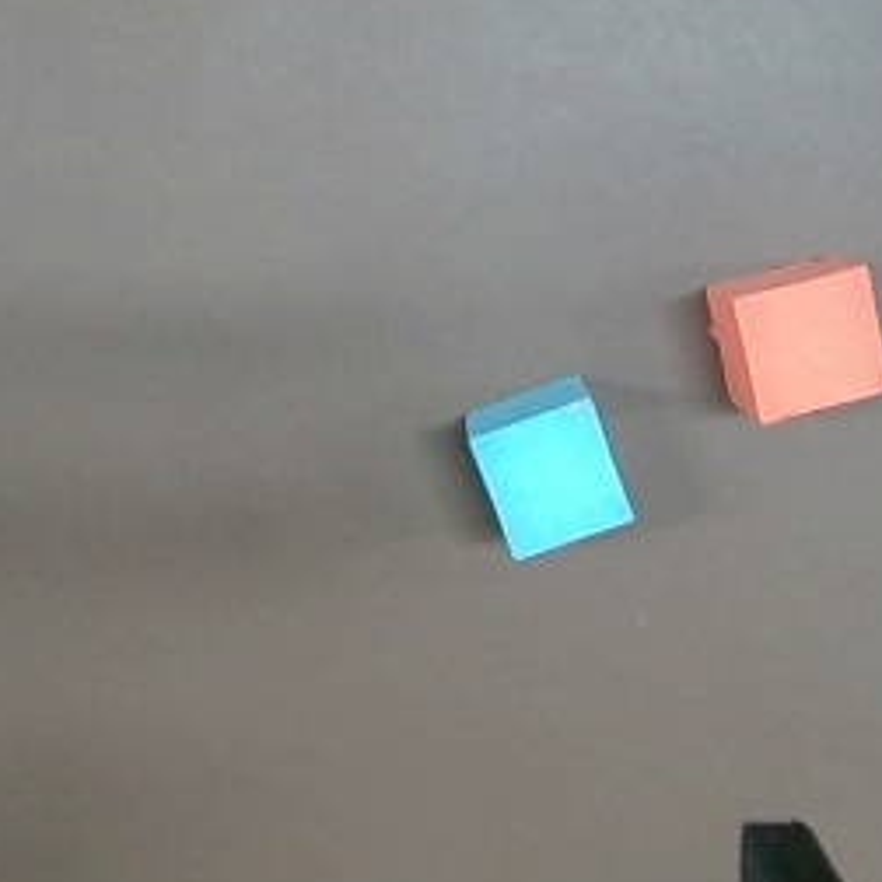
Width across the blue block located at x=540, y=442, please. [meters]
0.057
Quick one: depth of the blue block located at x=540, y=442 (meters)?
0.610
